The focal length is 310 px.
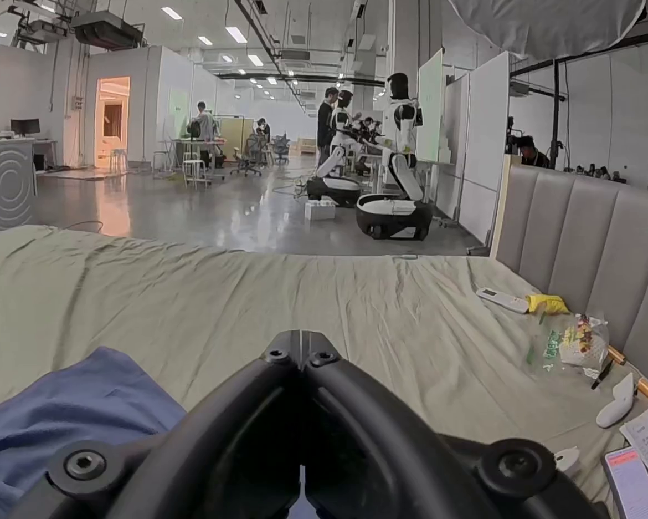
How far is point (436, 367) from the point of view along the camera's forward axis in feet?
1.78

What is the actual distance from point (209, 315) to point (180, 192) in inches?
176.71

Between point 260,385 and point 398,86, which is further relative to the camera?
point 398,86

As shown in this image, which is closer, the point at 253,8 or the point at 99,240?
the point at 99,240

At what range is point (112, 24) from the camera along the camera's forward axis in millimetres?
4168

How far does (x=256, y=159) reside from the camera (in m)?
6.51

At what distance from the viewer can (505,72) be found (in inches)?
80.26

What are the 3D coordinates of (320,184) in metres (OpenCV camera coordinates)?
(-0.043, -0.959, 3.986)

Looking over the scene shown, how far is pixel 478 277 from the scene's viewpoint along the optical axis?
0.92 metres

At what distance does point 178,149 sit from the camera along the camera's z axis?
6299 mm

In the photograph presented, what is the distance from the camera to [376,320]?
0.69 meters

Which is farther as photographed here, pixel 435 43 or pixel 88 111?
pixel 88 111

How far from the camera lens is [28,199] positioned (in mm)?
1883

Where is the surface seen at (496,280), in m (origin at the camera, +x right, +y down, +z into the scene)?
(0.531, 0.084, 0.888)

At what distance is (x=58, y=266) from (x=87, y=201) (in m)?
3.93

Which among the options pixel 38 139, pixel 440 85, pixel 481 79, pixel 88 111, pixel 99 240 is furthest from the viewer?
pixel 88 111

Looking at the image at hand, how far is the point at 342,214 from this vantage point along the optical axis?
376.1 centimetres

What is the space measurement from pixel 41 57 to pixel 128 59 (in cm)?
235.0

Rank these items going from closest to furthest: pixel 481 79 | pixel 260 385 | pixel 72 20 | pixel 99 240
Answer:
1. pixel 260 385
2. pixel 99 240
3. pixel 481 79
4. pixel 72 20

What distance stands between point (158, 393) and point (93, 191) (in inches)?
208.92

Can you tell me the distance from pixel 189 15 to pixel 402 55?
5.28 m

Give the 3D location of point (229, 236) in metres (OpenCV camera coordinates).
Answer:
(-0.879, -0.200, 2.844)

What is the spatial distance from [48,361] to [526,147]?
447.8cm
